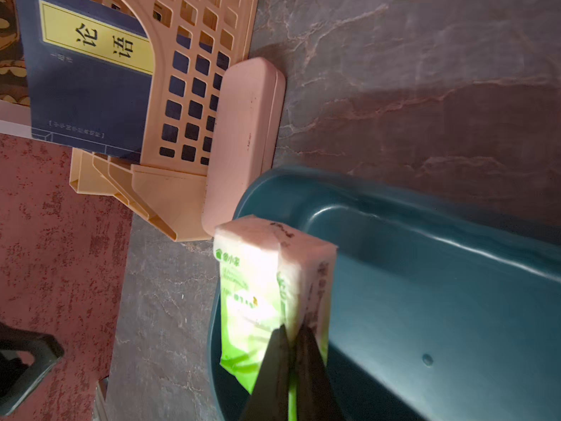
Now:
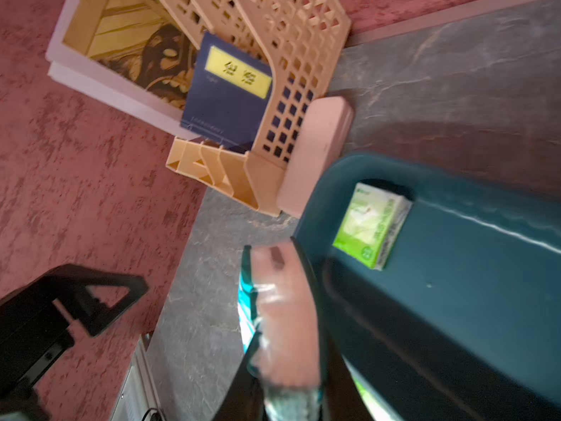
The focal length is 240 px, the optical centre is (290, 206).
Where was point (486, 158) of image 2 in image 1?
[490, 132]
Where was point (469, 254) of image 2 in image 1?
[479, 302]
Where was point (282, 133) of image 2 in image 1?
[190, 124]
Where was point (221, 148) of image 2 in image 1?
[110, 160]
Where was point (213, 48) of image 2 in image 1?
[44, 4]
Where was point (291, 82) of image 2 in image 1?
[185, 43]
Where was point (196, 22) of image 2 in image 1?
out of view
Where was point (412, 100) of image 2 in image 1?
[363, 48]
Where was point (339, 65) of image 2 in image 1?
[259, 9]
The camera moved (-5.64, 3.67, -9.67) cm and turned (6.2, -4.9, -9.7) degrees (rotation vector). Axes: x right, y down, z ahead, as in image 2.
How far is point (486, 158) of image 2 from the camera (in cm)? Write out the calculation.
In image 1: (490, 132)
Lens distortion: small
Without the rotation = (490, 132) rotated by (-6.2, 4.9, 9.7) degrees = (531, 193)
Disparity in x = 531 - 486 = 45 px
Pixels from centre = 531 - 290 = 241 px
Depth = (focal length * move right - pixels from centre * move ahead) / disparity = (240 * (-5.64) - 241 * (-9.67)) / 45 = (-1353.6 - (-2330.47)) / 45 = 976.87 / 45 = 21.7 cm
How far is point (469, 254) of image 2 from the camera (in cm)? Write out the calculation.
In image 1: (479, 302)
Lens distortion: small, but non-square pixels can throw off triangulation
Depth by eye: about 20.5 cm
